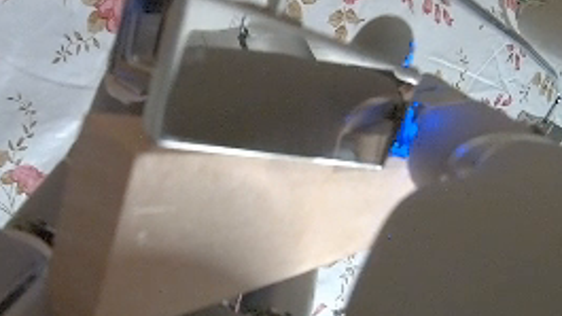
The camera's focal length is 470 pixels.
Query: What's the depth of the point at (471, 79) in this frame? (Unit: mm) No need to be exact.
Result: approx. 757 mm
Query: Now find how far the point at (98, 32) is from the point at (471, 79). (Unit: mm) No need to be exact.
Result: approx. 545 mm
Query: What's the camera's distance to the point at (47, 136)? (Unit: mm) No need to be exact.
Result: approx. 476 mm
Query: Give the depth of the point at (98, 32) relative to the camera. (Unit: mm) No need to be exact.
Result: approx. 485 mm
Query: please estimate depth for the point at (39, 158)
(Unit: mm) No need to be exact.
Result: approx. 476 mm
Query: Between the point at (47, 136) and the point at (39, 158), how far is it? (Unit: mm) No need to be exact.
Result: approx. 23 mm
